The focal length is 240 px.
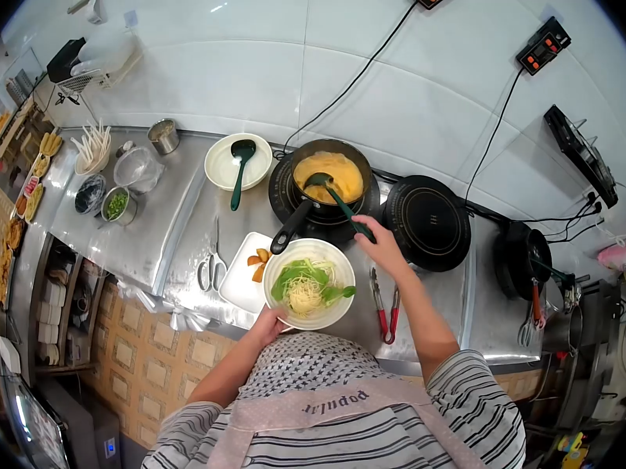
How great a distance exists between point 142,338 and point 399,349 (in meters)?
1.556

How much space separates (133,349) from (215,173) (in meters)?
1.401

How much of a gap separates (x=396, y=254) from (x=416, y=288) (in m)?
0.076

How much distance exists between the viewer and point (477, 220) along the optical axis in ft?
2.696

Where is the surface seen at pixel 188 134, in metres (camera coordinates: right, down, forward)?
(-0.493, -0.394, 0.801)

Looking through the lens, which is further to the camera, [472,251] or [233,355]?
[472,251]

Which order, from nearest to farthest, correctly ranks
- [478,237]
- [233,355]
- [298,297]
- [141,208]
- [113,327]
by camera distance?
[233,355] → [298,297] → [141,208] → [478,237] → [113,327]

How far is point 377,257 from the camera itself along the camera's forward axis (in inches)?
17.62

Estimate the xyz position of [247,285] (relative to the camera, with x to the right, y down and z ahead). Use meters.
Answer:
(-0.178, 0.139, 0.627)

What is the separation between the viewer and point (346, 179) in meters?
0.660

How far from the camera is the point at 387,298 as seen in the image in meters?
0.639

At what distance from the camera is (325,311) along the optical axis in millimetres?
593

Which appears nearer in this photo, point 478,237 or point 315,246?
point 315,246

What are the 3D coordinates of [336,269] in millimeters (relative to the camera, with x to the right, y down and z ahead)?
(62, 92, 629)

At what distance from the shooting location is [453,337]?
0.370 meters

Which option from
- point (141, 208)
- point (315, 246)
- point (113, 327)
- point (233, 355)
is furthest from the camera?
point (113, 327)

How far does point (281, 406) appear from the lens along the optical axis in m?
0.220

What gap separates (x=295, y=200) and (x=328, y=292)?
0.871ft

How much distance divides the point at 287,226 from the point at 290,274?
17.3 cm

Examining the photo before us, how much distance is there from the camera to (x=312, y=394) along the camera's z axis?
0.246m

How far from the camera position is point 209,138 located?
810 millimetres

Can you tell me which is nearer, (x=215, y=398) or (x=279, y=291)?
(x=215, y=398)

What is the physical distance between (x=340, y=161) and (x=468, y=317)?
686mm
